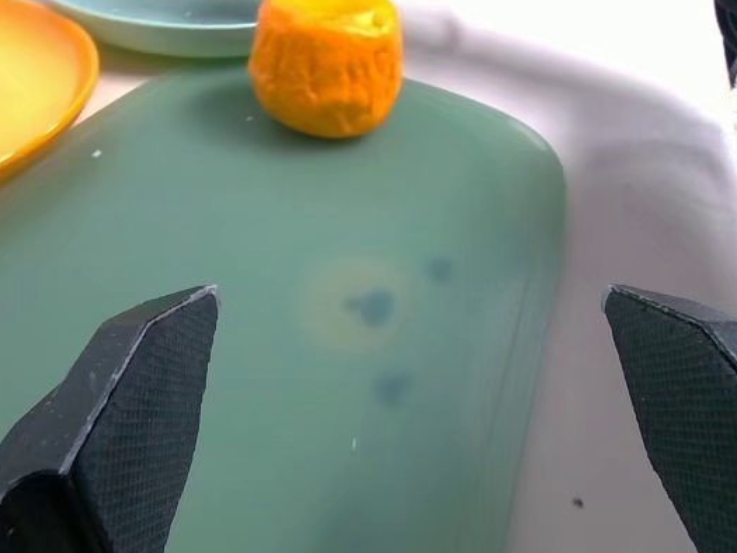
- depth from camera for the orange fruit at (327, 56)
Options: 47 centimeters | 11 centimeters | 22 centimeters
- 22 centimeters
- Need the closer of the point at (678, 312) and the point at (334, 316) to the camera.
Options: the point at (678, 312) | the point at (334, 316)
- the point at (678, 312)
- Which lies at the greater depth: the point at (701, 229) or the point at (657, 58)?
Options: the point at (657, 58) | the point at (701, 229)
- the point at (657, 58)
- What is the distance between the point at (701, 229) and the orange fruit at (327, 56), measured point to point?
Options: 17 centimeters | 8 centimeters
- 17 centimeters
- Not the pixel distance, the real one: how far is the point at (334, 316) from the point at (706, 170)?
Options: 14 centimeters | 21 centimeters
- 21 centimeters
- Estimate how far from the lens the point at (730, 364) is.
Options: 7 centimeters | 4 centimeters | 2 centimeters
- 7 centimeters
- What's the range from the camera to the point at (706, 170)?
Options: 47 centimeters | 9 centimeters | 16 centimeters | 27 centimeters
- 27 centimeters
